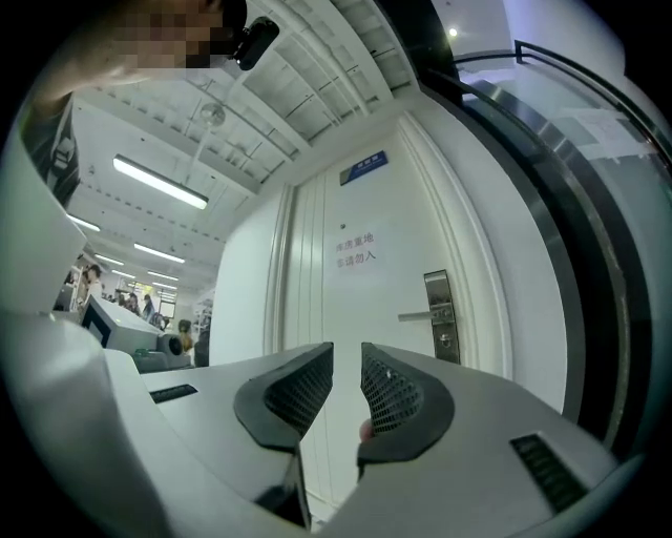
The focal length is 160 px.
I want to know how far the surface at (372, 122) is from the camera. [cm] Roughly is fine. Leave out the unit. 91
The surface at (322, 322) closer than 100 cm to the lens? yep
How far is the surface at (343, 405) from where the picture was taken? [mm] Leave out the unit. 466
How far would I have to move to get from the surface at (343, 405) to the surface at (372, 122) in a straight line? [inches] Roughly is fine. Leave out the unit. 64
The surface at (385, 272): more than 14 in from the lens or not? yep
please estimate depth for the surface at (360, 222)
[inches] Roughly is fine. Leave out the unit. 27
